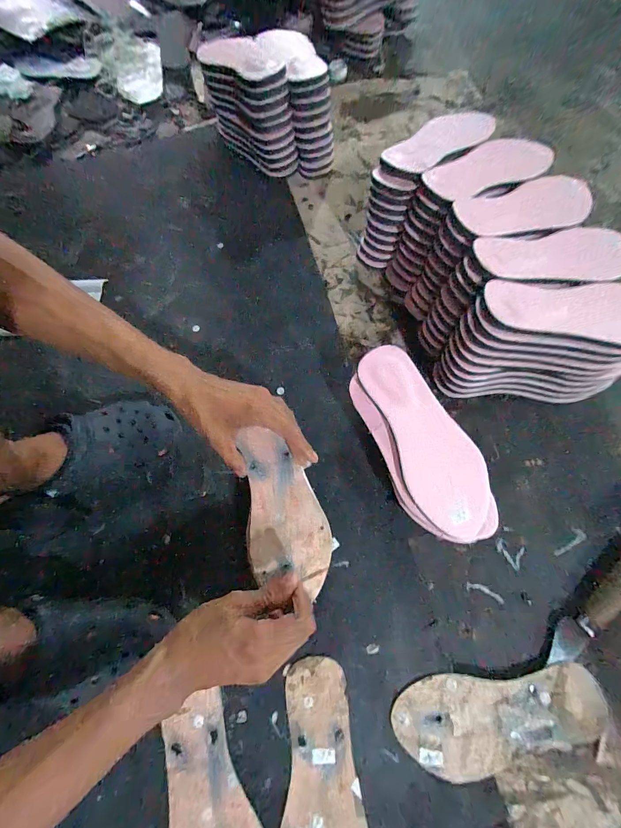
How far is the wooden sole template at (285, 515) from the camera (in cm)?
41.0
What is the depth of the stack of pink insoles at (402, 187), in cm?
58.6
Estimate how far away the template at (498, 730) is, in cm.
37.3
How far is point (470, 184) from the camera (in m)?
0.515
